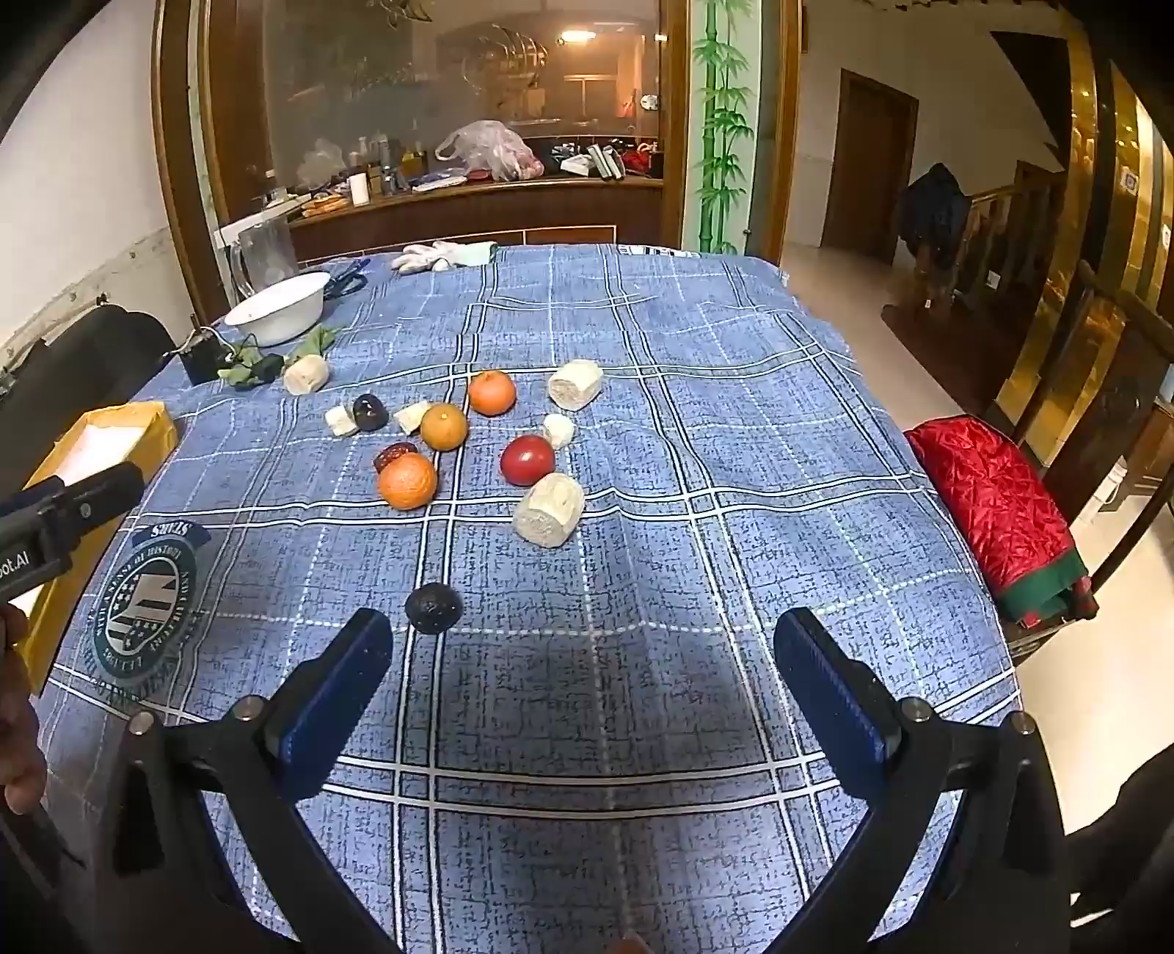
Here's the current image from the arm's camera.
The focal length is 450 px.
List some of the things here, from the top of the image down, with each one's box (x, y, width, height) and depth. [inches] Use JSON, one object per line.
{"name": "clear glass pitcher", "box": [229, 216, 70, 80], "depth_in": 18.4}
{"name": "white glove", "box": [433, 241, 64, 25], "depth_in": 22.6}
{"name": "white glove", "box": [391, 244, 59, 31], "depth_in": 23.3}
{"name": "white bowl", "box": [225, 272, 105, 74], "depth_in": 16.0}
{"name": "green leaf", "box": [285, 325, 51, 43], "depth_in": 16.5}
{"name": "green leaf", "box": [233, 345, 30, 23], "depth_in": 15.3}
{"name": "small white food chunk", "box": [282, 355, 47, 41], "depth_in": 13.5}
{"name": "small white food chunk", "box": [547, 359, 56, 52], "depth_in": 12.3}
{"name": "black round fruit", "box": [352, 393, 37, 39], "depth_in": 12.0}
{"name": "small white food chunk", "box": [393, 400, 38, 34], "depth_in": 11.8}
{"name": "small white food chunk", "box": [324, 405, 34, 32], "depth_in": 11.7}
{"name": "small white food chunk", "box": [542, 413, 33, 37], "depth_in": 11.5}
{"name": "red tomato", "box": [500, 434, 55, 53], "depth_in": 10.1}
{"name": "small white food chunk", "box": [513, 473, 72, 75], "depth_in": 8.7}
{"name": "black round fruit", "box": [404, 583, 59, 52], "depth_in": 7.5}

